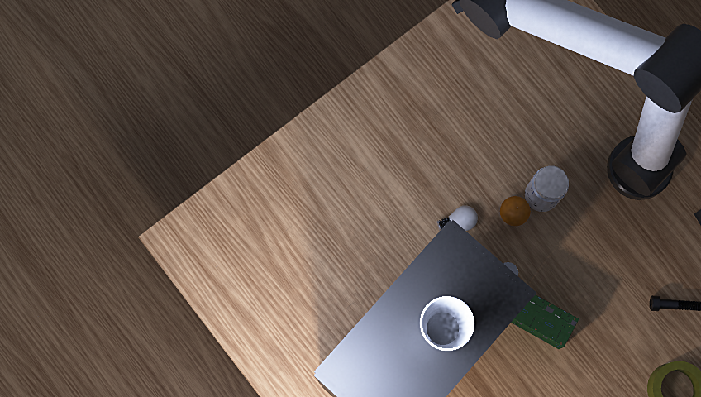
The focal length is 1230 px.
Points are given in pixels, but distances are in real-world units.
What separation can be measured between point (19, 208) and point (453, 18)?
139.4 cm

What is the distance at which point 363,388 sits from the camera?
76.36 inches

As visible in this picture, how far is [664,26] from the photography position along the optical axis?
11.217 ft

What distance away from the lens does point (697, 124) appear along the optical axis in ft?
8.38

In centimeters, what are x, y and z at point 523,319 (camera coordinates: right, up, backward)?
(34.0, -23.8, -241.0)

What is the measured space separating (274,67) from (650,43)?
1.56 meters

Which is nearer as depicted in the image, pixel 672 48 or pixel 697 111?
pixel 672 48

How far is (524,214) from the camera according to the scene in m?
2.47

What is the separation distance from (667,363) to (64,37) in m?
1.90

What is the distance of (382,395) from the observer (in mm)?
1937

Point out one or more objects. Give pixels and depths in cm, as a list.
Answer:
- cup (446, 323): 195.4 cm
- bolt (673, 304): 245.9 cm

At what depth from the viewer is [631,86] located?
257.0 centimetres

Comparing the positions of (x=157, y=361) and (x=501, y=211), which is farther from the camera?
(x=157, y=361)

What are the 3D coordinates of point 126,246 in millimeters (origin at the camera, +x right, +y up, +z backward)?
(-605, -128, -3309)

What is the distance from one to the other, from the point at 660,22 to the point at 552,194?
1.23m

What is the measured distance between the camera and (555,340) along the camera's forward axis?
2.40m

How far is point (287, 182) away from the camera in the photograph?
2.54m

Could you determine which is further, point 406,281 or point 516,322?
point 516,322
